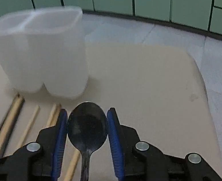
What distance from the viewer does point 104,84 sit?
292 mm

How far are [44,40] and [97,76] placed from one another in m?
0.13

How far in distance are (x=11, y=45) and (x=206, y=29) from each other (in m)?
1.56

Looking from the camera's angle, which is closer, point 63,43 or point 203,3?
point 63,43

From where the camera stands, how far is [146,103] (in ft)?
0.85

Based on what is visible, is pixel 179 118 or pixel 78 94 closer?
pixel 179 118

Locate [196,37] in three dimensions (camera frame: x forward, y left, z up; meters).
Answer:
(1.362, -0.760, 0.431)

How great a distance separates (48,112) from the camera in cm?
25.5

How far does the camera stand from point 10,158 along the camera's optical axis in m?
0.07

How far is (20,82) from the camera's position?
26.9 centimetres

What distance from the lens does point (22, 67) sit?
0.24 meters

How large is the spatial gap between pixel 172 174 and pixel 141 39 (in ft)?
4.55

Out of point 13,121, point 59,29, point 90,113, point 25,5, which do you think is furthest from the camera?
point 25,5

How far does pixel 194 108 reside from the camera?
24.3cm

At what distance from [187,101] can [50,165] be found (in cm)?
23.3

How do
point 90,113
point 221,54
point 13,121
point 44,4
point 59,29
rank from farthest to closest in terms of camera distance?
1. point 44,4
2. point 221,54
3. point 13,121
4. point 59,29
5. point 90,113

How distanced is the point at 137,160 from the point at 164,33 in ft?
4.94

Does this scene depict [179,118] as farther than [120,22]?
No

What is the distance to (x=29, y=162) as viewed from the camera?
66mm

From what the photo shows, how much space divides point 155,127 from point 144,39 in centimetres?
124.0

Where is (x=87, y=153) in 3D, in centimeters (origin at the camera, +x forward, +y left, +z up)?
(11.2, 1.5, -4.2)

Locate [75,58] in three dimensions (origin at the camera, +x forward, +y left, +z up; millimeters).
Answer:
(224, 46, 41)

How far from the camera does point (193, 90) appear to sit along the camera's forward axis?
267 mm
